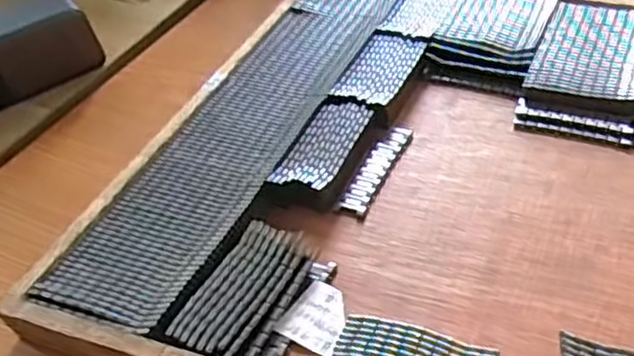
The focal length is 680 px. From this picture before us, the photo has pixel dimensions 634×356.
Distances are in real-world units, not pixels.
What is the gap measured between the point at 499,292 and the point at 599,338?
0.197 ft

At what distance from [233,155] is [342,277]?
0.12 m

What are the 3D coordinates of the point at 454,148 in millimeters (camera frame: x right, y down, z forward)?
(96, -20, 460)

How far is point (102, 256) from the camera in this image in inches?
16.72

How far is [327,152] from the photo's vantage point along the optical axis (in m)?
0.45

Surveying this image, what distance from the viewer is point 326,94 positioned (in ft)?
1.62

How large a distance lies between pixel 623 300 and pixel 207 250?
9.35 inches

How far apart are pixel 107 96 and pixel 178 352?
0.29m

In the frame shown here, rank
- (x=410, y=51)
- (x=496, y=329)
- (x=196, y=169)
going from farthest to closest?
1. (x=410, y=51)
2. (x=196, y=169)
3. (x=496, y=329)

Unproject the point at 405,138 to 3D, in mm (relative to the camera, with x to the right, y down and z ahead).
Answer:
(65, -28, 476)

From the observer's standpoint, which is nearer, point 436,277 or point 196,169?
point 436,277

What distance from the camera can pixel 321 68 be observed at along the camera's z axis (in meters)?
0.52

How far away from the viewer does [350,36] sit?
541mm

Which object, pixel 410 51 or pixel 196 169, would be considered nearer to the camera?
pixel 196 169

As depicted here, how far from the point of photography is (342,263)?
0.41 m

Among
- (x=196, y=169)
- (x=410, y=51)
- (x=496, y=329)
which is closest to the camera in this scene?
(x=496, y=329)

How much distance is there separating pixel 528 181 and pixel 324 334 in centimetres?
16.4

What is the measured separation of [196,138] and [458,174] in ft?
0.58

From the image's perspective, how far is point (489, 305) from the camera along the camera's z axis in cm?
36.6

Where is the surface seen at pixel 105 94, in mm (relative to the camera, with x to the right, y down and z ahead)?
(-161, -65, 591)

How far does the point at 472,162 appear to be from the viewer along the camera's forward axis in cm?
44.8

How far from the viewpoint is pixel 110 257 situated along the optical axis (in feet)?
1.39
